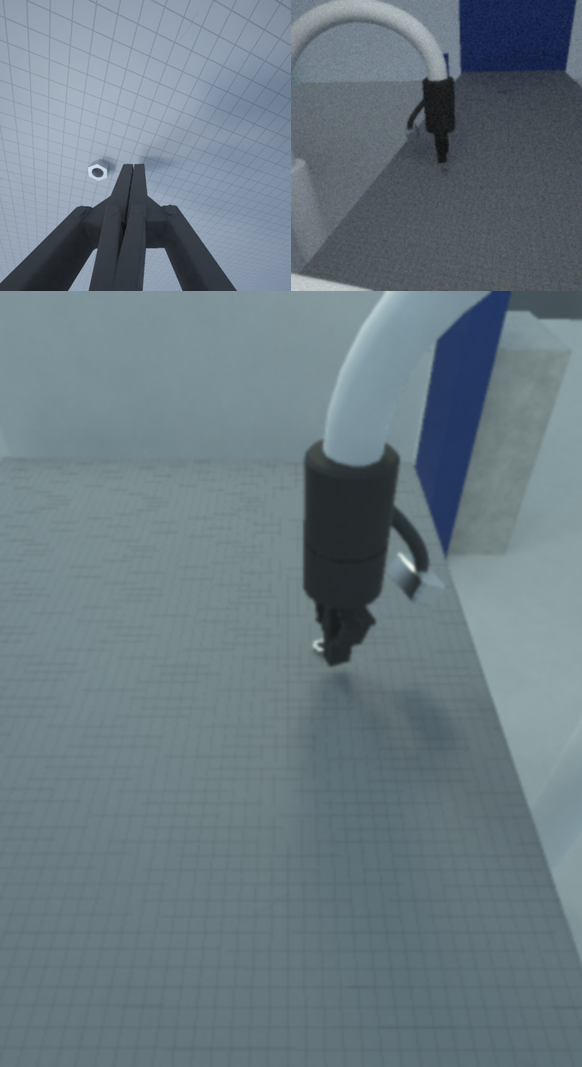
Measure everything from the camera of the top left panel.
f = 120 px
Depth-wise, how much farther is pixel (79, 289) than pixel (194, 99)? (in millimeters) Around 154 mm.
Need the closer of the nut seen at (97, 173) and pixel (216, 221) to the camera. The nut seen at (97, 173).
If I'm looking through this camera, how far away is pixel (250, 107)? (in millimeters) Around 89 mm.
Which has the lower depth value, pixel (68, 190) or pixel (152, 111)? Pixel (152, 111).
